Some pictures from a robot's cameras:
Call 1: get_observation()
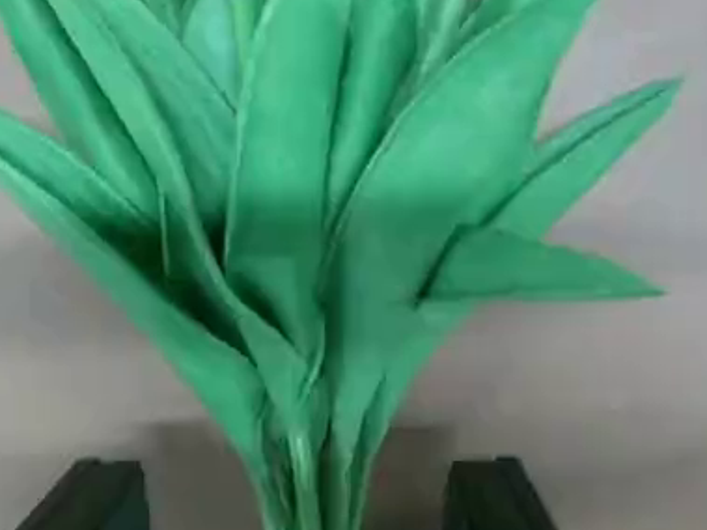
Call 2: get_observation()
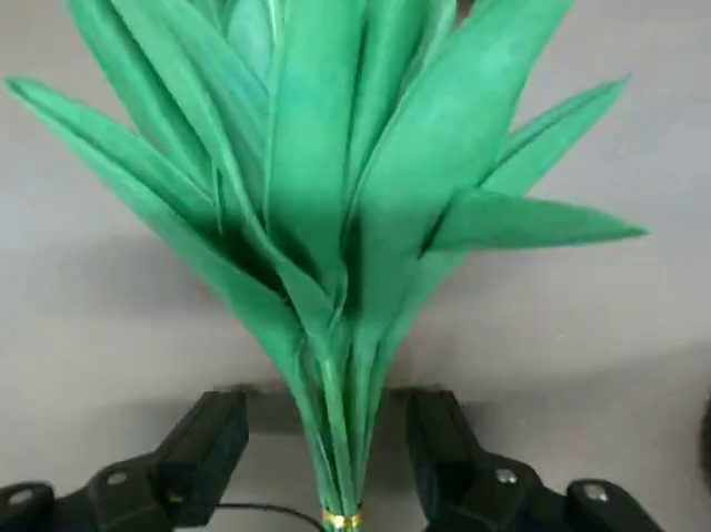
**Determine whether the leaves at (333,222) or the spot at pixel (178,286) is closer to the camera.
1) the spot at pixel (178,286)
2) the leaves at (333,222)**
2) the leaves at (333,222)

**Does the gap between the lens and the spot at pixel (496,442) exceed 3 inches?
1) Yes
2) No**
1) Yes

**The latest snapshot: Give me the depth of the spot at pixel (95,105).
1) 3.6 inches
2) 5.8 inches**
2) 5.8 inches

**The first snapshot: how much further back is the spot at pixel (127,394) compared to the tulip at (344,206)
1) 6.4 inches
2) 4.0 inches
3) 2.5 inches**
3) 2.5 inches

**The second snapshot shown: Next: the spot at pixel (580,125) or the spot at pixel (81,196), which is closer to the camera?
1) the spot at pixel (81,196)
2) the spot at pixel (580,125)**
2) the spot at pixel (580,125)

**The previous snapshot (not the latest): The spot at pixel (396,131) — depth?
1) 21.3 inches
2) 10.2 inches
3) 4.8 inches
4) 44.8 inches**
3) 4.8 inches

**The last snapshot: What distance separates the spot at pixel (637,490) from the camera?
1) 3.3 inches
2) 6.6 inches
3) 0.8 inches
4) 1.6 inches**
2) 6.6 inches

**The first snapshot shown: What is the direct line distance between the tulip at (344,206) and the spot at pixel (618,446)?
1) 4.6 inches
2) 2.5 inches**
1) 4.6 inches

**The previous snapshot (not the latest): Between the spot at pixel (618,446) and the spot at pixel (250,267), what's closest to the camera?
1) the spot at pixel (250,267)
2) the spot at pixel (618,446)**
1) the spot at pixel (250,267)

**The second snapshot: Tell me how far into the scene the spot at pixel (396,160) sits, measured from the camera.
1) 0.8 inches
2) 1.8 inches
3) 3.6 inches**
3) 3.6 inches

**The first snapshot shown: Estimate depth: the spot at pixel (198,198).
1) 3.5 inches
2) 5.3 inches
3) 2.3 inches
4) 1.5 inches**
2) 5.3 inches

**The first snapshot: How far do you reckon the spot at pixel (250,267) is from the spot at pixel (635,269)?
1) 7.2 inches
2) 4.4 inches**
2) 4.4 inches

